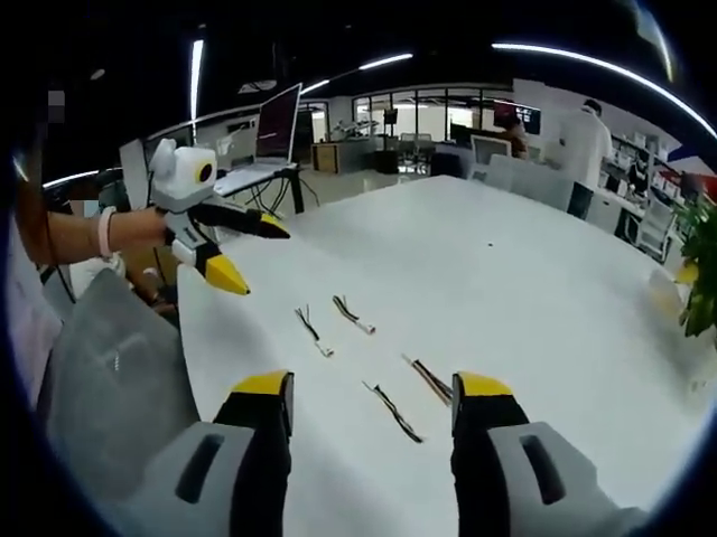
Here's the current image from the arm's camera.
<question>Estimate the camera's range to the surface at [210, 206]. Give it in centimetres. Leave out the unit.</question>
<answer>23.8</answer>
